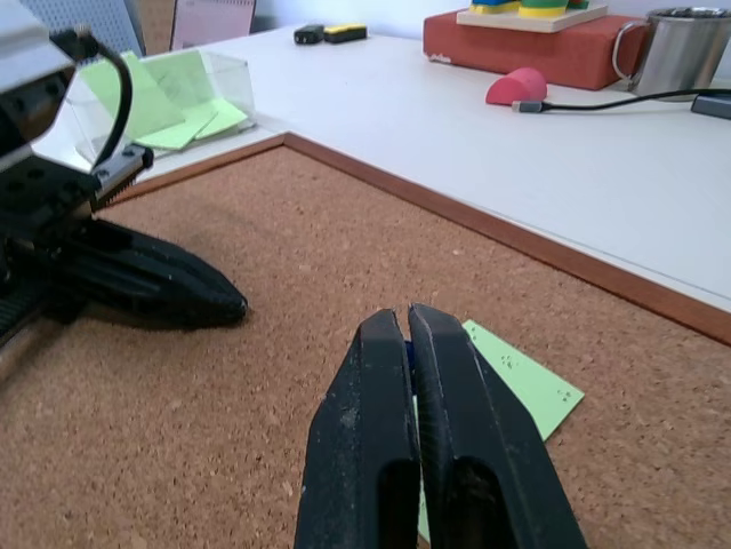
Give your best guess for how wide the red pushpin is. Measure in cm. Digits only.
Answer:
2.6
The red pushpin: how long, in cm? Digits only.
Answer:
5.7
